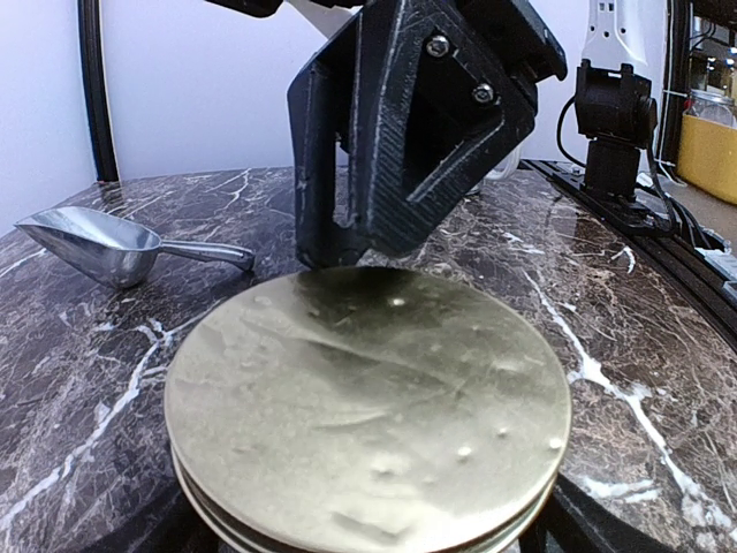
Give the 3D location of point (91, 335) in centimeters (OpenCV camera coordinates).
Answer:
(-15.6, 3.4, 19.4)

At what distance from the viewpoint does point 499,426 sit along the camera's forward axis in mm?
60

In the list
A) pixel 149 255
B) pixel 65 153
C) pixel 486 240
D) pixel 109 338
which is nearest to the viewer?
pixel 109 338

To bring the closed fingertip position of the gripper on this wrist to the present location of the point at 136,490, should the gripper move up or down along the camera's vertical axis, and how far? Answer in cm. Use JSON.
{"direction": "down", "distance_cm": 2.2}

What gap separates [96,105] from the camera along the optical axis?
54.7 centimetres

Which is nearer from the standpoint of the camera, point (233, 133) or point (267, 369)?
point (267, 369)

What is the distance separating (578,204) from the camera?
383 millimetres

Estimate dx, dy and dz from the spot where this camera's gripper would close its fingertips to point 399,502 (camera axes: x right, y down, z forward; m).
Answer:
(0.003, -0.023, -0.044)

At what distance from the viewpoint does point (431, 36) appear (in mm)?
97

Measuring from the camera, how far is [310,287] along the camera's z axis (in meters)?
0.100

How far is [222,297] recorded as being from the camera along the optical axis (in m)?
0.231

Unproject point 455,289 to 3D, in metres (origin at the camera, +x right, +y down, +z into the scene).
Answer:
(0.025, 0.003, 0.099)

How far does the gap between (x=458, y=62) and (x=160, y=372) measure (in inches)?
7.01

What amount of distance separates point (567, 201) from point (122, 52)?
0.729 m

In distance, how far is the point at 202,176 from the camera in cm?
52.1

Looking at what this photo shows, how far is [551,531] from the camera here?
0.227 ft

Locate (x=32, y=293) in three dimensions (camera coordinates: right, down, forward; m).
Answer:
(-0.256, 0.012, 0.238)

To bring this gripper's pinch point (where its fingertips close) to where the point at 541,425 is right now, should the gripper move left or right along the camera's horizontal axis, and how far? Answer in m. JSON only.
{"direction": "right", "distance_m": 0.029}

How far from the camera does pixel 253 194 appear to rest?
0.426m

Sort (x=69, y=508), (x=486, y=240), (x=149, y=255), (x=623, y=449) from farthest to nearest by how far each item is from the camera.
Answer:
(x=486, y=240), (x=149, y=255), (x=623, y=449), (x=69, y=508)

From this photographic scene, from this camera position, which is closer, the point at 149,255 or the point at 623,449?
the point at 623,449

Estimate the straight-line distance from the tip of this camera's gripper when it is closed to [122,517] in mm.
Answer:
89

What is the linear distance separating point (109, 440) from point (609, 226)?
0.415 m

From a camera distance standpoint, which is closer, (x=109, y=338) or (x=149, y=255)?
(x=109, y=338)

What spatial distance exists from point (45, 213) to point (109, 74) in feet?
1.717

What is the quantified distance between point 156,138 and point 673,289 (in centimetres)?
73.9

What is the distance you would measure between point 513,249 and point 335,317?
23.0cm
